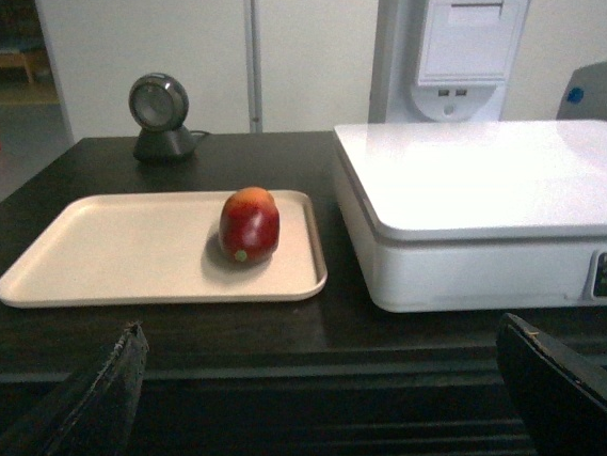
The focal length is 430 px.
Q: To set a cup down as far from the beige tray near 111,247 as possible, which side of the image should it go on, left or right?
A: Right.
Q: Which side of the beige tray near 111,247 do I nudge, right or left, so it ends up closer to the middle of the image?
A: Left.
